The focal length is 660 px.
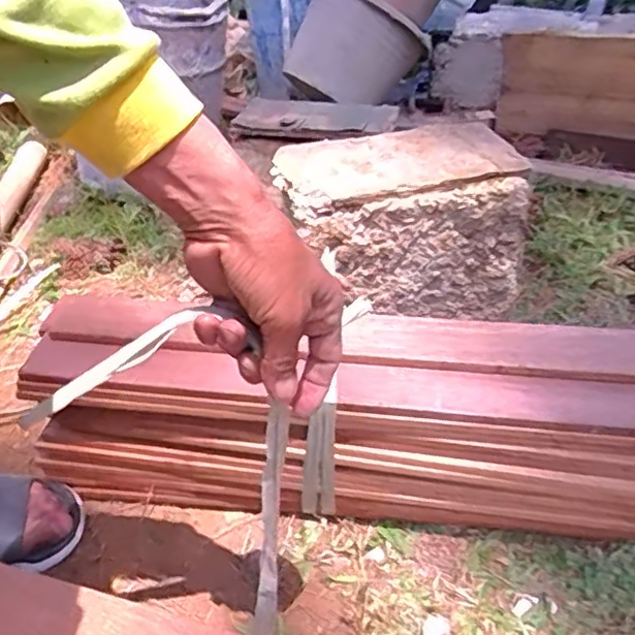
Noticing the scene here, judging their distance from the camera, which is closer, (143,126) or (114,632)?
(143,126)

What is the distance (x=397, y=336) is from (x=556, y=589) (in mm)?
282

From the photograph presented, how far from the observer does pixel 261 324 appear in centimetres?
36.2

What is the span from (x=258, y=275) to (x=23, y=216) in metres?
0.993

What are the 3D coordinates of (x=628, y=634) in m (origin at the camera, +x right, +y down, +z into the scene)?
(0.274, 0.280, 0.606)

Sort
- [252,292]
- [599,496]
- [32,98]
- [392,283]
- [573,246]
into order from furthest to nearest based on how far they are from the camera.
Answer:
[573,246], [392,283], [599,496], [252,292], [32,98]

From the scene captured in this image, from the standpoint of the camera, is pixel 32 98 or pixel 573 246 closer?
pixel 32 98

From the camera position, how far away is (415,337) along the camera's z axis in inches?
25.33

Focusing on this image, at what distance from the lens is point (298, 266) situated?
1.175 ft

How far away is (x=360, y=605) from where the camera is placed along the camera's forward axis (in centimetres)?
62.5

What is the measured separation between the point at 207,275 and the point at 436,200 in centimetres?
41.9

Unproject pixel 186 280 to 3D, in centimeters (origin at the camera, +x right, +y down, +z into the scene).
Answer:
(-20.7, -5.9, 102.4)

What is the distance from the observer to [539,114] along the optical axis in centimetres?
140.5

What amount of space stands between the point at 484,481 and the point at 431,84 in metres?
1.041

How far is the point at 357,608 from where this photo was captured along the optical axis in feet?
2.052

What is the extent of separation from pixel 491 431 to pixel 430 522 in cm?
14.4

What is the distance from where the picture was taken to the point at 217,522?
697mm

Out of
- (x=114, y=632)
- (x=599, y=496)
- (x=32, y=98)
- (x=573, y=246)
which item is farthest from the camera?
(x=573, y=246)

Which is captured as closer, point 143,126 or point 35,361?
point 143,126

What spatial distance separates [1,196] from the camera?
47.70 inches

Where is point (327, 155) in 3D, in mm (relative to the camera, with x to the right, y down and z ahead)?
(11, -192, 781)

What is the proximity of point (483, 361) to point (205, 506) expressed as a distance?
1.067ft

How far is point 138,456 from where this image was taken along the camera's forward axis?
674mm
